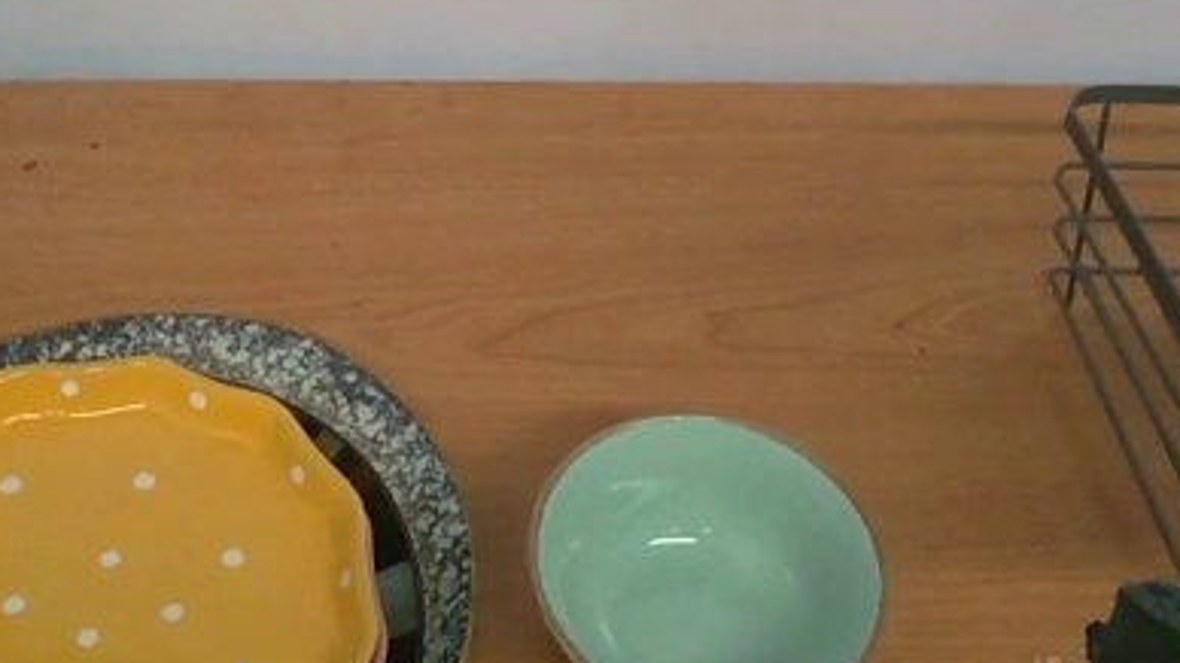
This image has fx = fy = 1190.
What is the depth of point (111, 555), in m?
0.40
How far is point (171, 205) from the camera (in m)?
0.61
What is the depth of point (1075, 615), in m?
0.45
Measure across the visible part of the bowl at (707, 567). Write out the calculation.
Physical size ≈ 11.8 cm
Edge pixels: (544, 492), (868, 654)
Size in the image = √((868 - 544)² + (654 - 492)²) = 362 px
